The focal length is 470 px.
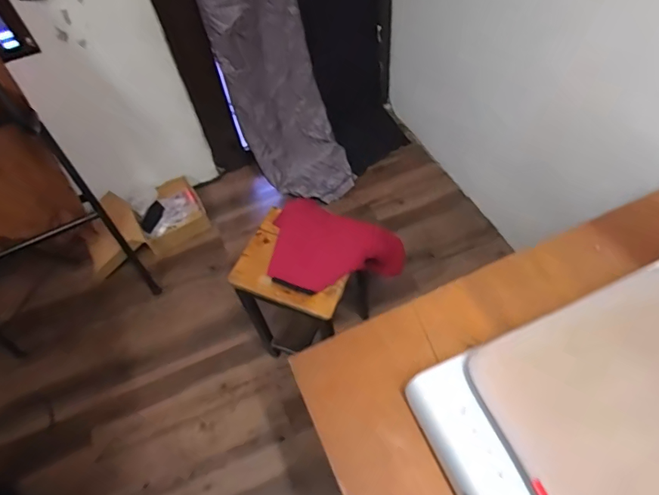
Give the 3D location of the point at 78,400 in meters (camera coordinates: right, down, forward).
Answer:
(-0.884, 0.536, 1.653)

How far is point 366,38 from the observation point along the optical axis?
205.4cm

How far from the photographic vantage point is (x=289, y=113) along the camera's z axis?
6.602 feet

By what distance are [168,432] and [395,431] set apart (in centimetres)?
110.1

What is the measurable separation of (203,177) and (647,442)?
194.7cm

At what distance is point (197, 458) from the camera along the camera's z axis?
151.2cm

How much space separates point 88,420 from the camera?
1611 mm

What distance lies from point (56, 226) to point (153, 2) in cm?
82.6

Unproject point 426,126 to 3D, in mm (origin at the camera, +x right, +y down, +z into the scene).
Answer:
(473, -587, 2288)

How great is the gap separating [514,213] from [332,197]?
0.882 meters

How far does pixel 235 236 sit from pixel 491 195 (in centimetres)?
122.9

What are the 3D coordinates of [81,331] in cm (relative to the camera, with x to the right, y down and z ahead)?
(-93.8, 31.7, 178.1)

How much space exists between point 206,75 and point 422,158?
98.0 cm

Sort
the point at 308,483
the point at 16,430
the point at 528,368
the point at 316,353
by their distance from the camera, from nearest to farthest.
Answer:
1. the point at 528,368
2. the point at 316,353
3. the point at 308,483
4. the point at 16,430

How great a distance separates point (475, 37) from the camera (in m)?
2.044

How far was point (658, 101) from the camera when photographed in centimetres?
177.5

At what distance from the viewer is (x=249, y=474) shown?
145.1cm

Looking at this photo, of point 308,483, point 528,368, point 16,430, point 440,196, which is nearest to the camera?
point 528,368

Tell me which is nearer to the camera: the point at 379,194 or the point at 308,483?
the point at 308,483

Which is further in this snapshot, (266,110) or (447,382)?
(266,110)

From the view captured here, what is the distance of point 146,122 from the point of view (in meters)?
1.870

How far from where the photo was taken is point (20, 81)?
5.195ft

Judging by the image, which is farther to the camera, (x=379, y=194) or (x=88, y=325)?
(x=379, y=194)
